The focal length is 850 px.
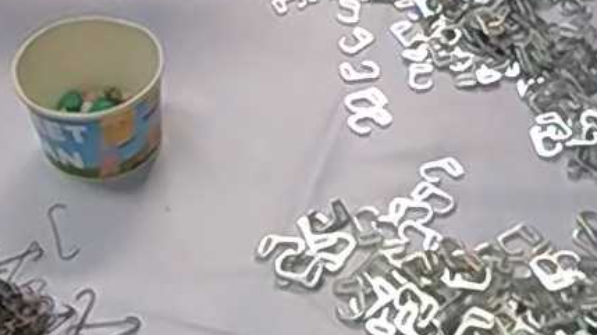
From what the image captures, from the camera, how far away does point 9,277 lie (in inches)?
21.82

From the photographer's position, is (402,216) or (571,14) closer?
(402,216)

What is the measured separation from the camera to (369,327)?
531mm

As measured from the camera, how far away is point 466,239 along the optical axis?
57.6 cm

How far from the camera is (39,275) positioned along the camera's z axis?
0.556m

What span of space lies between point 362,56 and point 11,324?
0.332m

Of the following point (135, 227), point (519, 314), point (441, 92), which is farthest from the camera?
point (441, 92)

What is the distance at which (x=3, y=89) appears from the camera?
0.640 metres

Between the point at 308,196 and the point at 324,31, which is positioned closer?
the point at 308,196

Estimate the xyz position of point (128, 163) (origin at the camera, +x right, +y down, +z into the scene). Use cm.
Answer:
(-11.4, -0.3, 59.6)

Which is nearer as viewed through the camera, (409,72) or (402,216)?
(402,216)

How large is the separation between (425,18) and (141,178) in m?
0.278

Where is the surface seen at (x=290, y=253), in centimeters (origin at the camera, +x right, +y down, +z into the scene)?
(-0.5, 5.6, 56.5)

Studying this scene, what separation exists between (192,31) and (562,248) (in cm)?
34.3

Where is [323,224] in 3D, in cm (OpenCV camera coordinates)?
(1.7, 3.8, 58.2)

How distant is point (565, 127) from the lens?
643mm

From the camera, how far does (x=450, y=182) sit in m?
0.609

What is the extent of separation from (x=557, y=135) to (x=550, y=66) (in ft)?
0.243

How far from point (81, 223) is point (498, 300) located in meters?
0.277

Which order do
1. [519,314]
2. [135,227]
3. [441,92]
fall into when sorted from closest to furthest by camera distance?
[519,314] → [135,227] → [441,92]

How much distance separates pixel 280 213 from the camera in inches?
23.17

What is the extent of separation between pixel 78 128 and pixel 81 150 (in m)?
0.018

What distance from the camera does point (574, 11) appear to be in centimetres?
73.5
